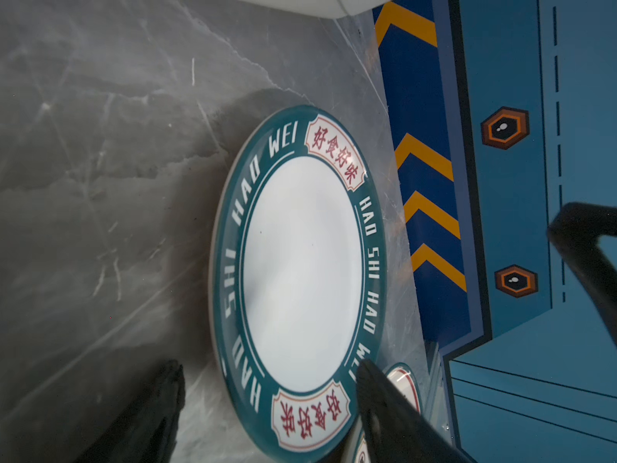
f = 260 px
> Could you tell me how far to the left or right the small lettered plate at (297, 261) is from the fingers? Measure in cm.
1.8 centimetres to the right
> Would the small lettered plate at (297, 261) remain out ahead of the end effector after it moves 11 centimetres forward? Reply YES or NO.
NO
